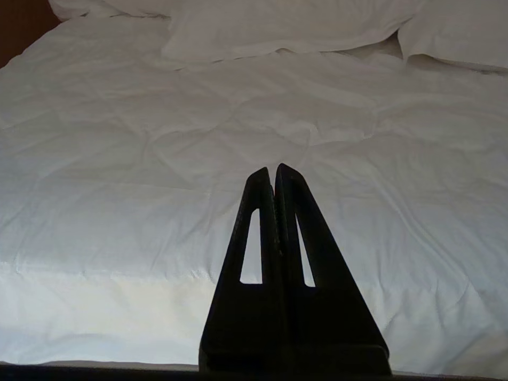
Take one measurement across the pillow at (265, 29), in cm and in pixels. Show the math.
Real size ~ 59.3 cm
Edges: (170, 29), (397, 29)
Apparent size = 397 - 170 = 227 px
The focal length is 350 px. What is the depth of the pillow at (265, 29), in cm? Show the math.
Distance from the camera = focal length * real size / apparent size = 350 * 59.3 / 227 = 91.4 cm
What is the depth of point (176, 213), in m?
0.531
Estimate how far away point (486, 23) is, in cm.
77.1
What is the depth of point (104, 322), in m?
0.532
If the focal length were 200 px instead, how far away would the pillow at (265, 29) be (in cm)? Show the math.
Distance from the camera = focal length * real size / apparent size = 200 * 59.3 / 227 = 52.2 cm
